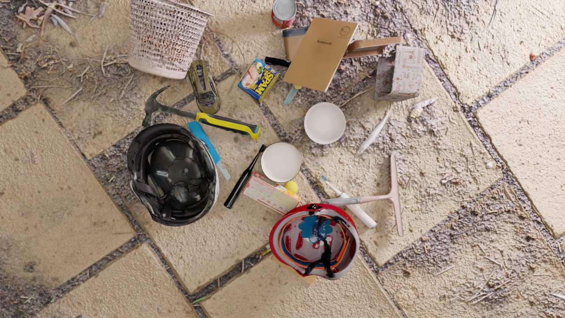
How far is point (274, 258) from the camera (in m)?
1.206
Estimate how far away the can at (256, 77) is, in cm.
115.5
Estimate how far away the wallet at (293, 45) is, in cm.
117.0
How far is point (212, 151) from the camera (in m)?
1.166
